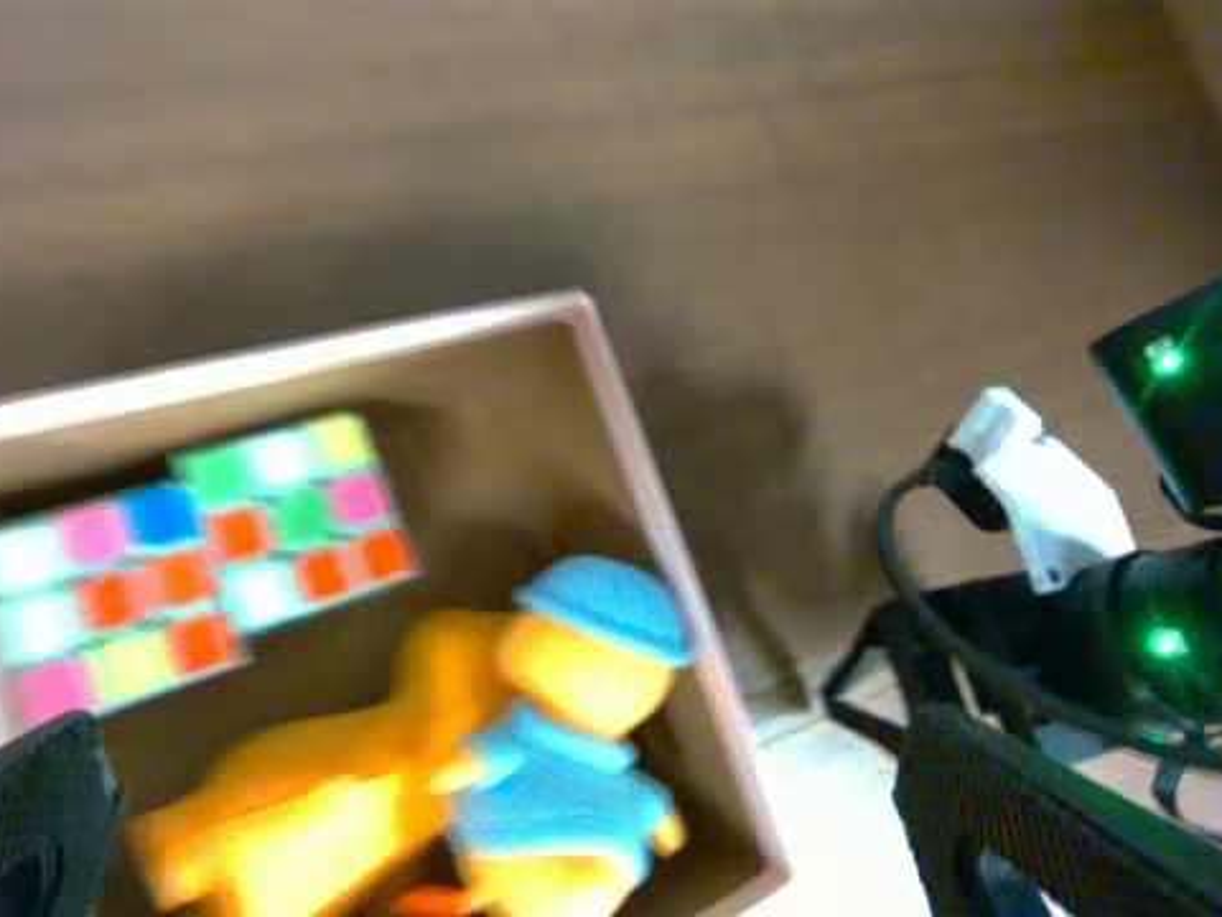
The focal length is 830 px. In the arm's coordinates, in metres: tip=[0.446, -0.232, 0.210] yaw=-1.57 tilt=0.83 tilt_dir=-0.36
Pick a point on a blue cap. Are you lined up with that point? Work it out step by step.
Blue cap: at (609, 604)
Going straight down, the gripper lands at: (310, 731)
Error right in the image ≈ 0.075 m
Error up in the image ≈ 0.036 m
Image right, in the arm's axes = (cos(yaw), sin(yaw)) = (cos(-1.57), sin(-1.57)) = (0.001, -1.000)
Image up, in the arm's axes = (-sin(yaw), cos(yaw)) = (1.000, 0.001)
Move = error right × image right + error up × image up = 0.075 × (0.001, -1.000) + 0.036 × (1.000, 0.001) = (0.036, -0.075) m
Goal = tip + move = (0.446, -0.232) + (0.036, -0.075) = (0.482, -0.307) m
Length of the move = √(0.036² + (-0.075)²) = 0.083 m
Lined up (within 0.02 m)? 0.083 ≥ 0.02, so no
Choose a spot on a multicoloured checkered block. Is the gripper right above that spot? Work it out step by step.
Multicoloured checkered block: at (182, 574)
Going straight down, the gripper lands at: (310, 731)
Error right in the image ≈ -0.041 m
Error up in the image ≈ 0.044 m
Image right, in the arm's axes = (cos(yaw), sin(yaw)) = (cos(-1.57), sin(-1.57)) = (0.001, -1.000)
Image up, in the arm's axes = (-sin(yaw), cos(yaw)) = (1.000, 0.001)
Move = error right × image right + error up × image up = -0.041 × (0.001, -1.000) + 0.044 × (1.000, 0.001) = (0.044, 0.041) m
Goal = tip + move = (0.446, -0.232) + (0.044, 0.041) = (0.490, -0.191) m
Length of the move = √(0.044² + 0.041²) = 0.060 m
Lined up (within 0.02 m)? 0.060 ≥ 0.02, so no
